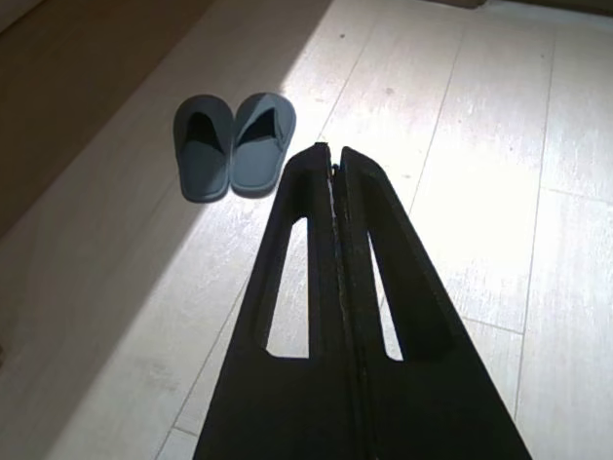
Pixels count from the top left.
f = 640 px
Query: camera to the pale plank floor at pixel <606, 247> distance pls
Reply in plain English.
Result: Its depth is about 1011 millimetres.
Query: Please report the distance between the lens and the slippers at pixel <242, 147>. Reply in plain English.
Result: Roughly 1117 millimetres from the viewpoint.
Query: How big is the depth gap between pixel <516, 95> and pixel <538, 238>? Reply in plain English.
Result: 257 millimetres, approximately.
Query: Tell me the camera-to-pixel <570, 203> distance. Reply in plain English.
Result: Its depth is about 1076 millimetres.
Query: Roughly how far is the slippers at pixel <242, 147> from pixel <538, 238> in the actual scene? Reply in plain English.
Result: Around 516 millimetres.
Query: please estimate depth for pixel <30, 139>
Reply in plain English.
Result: About 1127 millimetres.
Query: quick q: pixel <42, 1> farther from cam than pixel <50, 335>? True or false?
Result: true
